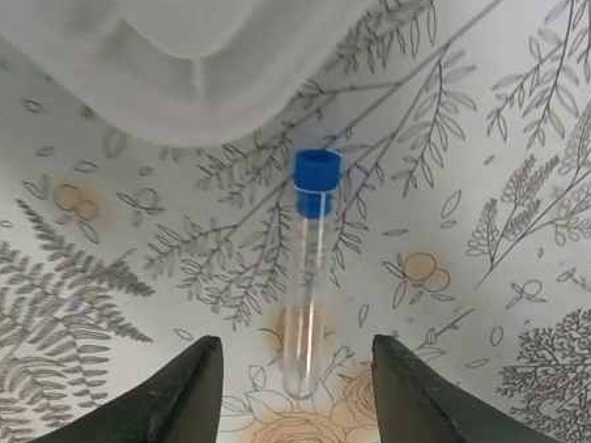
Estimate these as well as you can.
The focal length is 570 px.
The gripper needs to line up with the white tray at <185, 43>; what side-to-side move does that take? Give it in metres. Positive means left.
0.027
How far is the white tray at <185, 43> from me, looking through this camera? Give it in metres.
0.139
